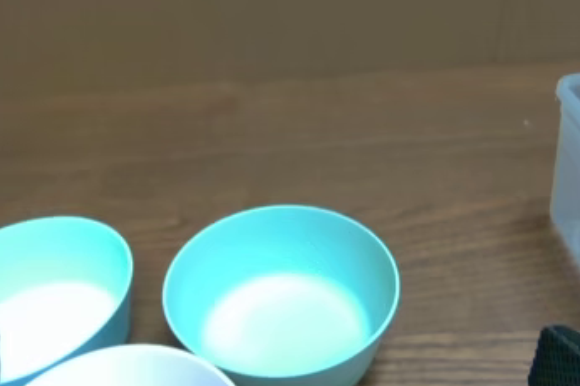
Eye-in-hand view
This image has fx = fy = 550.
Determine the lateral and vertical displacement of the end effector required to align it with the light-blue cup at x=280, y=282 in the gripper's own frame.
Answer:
0.006 m to the right, 0.146 m down
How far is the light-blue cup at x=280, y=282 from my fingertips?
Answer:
around 0.242 m
